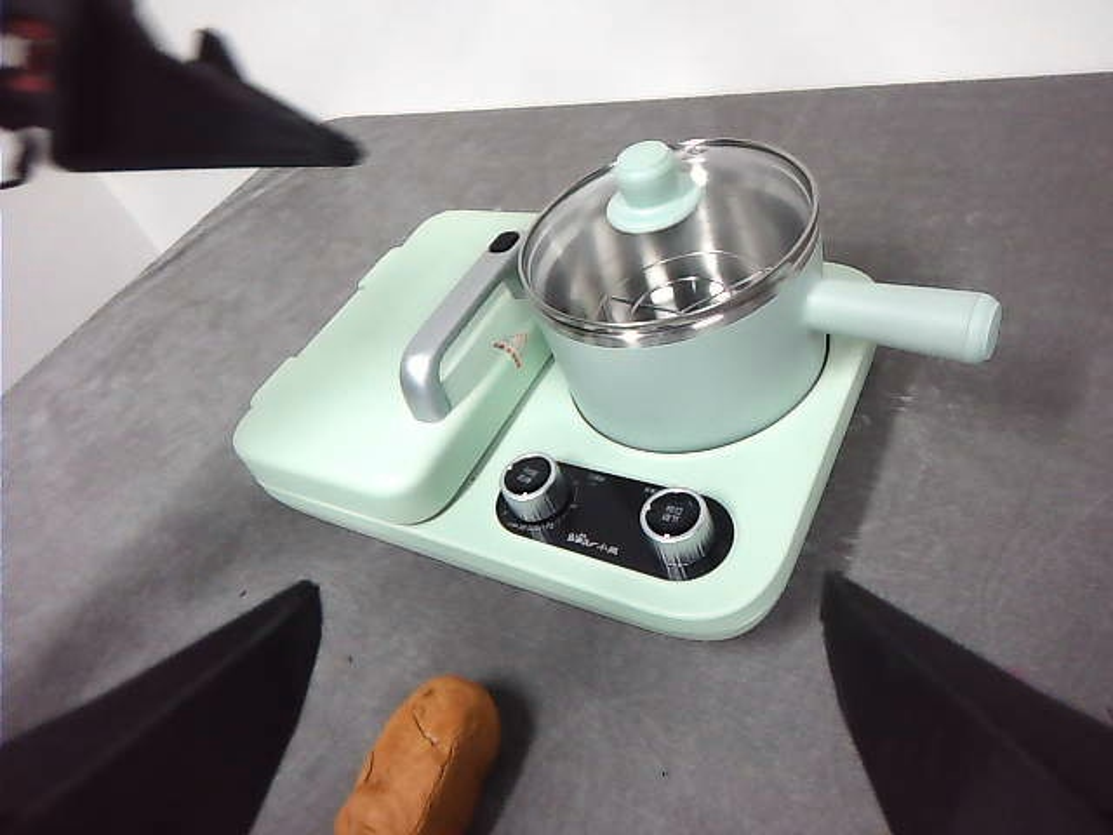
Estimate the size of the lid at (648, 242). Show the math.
Real span ≈ 15.7 cm
Edges: (521, 247), (818, 237)
Apparent span = √((818 − 521)² + (247 − 237)²) = 297 px
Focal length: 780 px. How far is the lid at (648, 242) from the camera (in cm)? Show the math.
Depth = focal length × real span ÷ apparent span = 780 × 15.7 ÷ 297 = 41.2 cm
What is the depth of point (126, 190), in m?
1.394
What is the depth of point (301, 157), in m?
0.318
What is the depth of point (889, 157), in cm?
62.7
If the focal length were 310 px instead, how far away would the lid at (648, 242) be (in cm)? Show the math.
Depth = focal length × real span ÷ apparent span = 310 × 15.7 ÷ 297 = 16.4 cm
